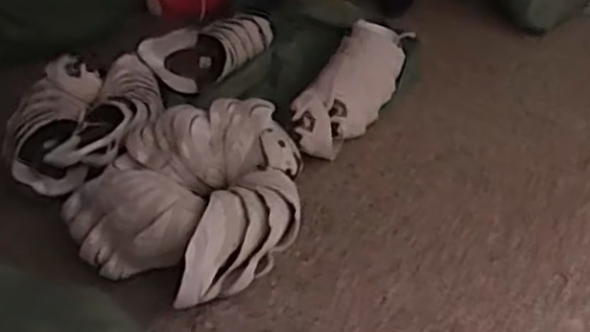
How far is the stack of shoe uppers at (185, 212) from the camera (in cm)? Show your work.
Edge pixels: (62, 209), (301, 210)
Physical size ≈ 42.1 cm
Apparent size = √((301 - 62)² + (210 - 209)²) = 239 px
Focal length ≈ 740 px
Depth = focal length · physical size / apparent size = 740 · 42.1 / 239 = 130.4 cm
